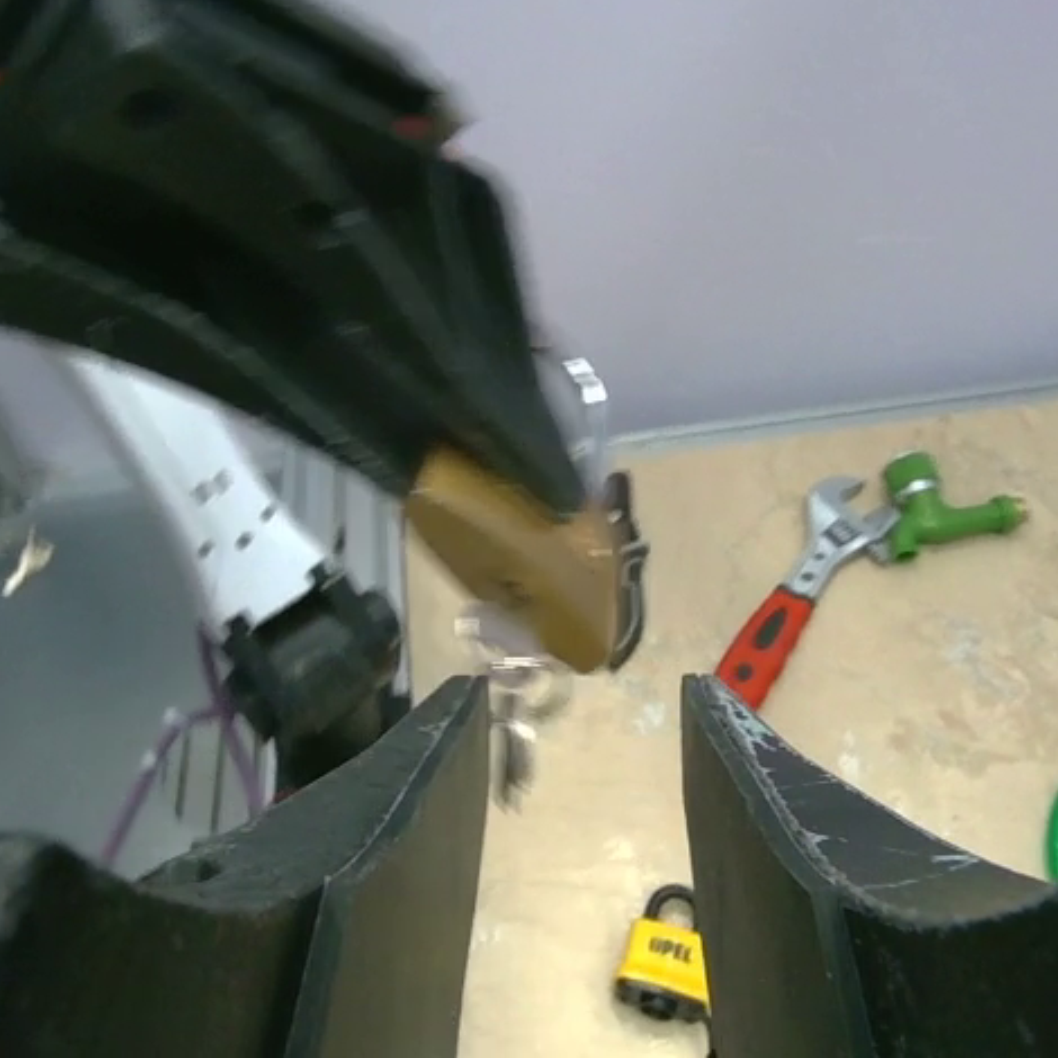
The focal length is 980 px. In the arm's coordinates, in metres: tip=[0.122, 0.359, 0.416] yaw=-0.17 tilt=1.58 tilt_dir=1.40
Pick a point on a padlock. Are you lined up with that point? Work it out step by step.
Padlock: at (665, 973)
Going straight down, the gripper lands: below the picture
Gap right in the picture ≈ 0.034 m
Gap up in the picture ≈ 0.093 m
Picture right, in the arm's axes = (cos(yaw), sin(yaw)) = (cos(-0.17), sin(-0.17)) = (0.986, -0.169)
Picture up, in the arm's axes = (-sin(yaw), cos(yaw)) = (0.169, 0.986)
Move = gap right · picture right + gap up · picture up = 0.034 · (0.986, -0.169) + 0.093 · (0.169, 0.986) = (0.049, 0.086) m
Goal = tip + move = (0.122, 0.359) + (0.049, 0.086) = (0.171, 0.445) m
Distance to move = √(0.049² + 0.086²) = 0.099 m
Lined up (within 0.02 m)? 0.099 ≥ 0.02, so no
